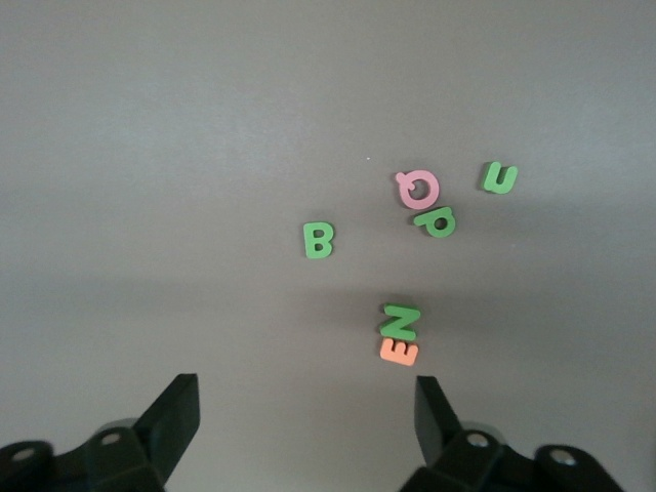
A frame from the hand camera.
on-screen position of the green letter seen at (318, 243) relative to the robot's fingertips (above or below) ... above
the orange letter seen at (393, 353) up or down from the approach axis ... down
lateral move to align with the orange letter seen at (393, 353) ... right by 0.066 m
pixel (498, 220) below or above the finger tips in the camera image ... above
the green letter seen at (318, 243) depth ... 0.352 m
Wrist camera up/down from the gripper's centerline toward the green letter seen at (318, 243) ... up
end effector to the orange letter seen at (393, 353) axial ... 0.194 m
